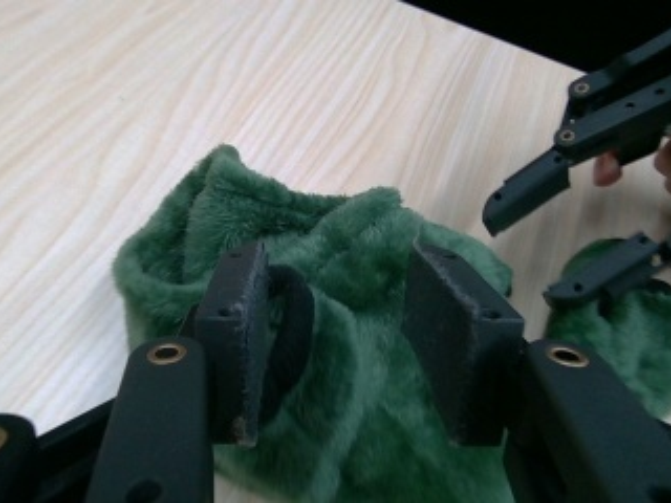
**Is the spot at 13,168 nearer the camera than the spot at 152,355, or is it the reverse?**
The spot at 152,355 is nearer.

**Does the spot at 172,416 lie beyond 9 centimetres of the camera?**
nope

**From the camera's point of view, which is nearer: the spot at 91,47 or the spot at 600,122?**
The spot at 600,122, I think.

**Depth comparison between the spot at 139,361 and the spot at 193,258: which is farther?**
The spot at 193,258, by depth.

